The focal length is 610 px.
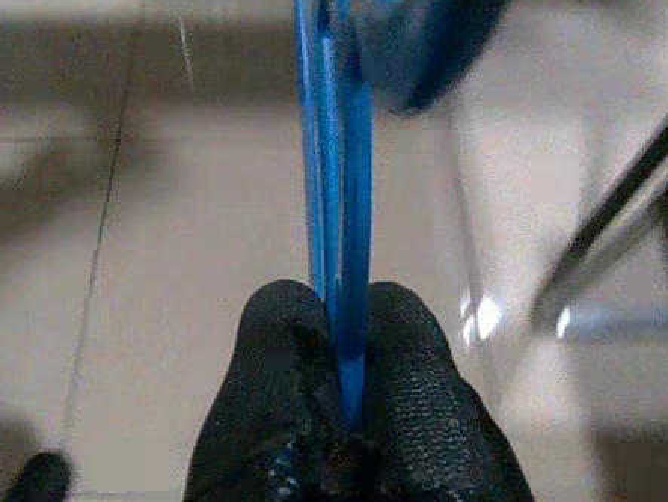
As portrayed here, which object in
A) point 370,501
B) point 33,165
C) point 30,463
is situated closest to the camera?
point 370,501

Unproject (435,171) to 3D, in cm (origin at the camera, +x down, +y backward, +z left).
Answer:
(-12.5, -98.8, -15.7)

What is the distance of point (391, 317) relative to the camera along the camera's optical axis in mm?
79

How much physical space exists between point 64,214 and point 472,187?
0.626 m

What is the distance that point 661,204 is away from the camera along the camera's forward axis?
0.614m

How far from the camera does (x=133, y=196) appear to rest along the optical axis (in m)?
0.910

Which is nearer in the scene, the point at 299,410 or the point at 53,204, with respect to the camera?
the point at 299,410

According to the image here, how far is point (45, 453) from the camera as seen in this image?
71.4 cm

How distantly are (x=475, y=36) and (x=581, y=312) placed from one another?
884 mm

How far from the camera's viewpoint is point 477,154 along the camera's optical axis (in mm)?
1010

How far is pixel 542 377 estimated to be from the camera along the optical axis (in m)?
0.832

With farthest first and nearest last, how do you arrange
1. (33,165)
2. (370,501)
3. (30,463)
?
(33,165)
(30,463)
(370,501)

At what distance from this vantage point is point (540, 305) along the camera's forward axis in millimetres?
881

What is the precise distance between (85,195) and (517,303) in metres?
0.657

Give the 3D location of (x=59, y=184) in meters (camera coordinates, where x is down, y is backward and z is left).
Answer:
(-0.102, -0.915, 0.423)

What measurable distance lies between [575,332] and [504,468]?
2.826 feet

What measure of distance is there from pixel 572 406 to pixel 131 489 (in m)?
0.570

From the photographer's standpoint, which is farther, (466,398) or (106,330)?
(106,330)

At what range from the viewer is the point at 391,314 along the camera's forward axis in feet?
0.260

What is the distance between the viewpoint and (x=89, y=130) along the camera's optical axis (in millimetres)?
968

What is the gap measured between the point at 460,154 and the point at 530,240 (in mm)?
181

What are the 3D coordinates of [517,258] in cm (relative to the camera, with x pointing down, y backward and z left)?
(1.2, -91.7, -26.7)

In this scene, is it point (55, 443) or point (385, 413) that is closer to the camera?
point (385, 413)
